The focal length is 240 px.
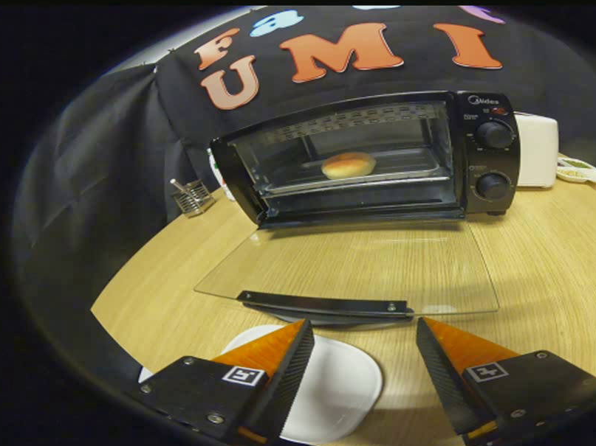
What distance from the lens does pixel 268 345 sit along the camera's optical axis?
111mm

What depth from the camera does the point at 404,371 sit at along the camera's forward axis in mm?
124

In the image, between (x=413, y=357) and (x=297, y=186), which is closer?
(x=413, y=357)

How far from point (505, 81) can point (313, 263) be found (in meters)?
0.763

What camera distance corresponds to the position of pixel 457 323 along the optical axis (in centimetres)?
14.1

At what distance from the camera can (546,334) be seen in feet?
0.287

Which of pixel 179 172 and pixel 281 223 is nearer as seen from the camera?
pixel 281 223

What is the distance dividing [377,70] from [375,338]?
29.36 inches

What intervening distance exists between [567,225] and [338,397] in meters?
0.326

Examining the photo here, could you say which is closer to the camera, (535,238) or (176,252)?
(535,238)

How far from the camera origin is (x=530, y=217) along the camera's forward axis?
19.1 cm

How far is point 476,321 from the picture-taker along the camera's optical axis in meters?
0.134

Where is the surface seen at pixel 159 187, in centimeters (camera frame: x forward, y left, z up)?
(109.5, 73.6, 21.7)

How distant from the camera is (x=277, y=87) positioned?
2.326 feet

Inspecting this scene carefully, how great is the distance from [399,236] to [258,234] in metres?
0.225

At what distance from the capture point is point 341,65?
57.5cm

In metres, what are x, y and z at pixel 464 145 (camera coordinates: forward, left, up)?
(0.175, -0.148, 0.089)
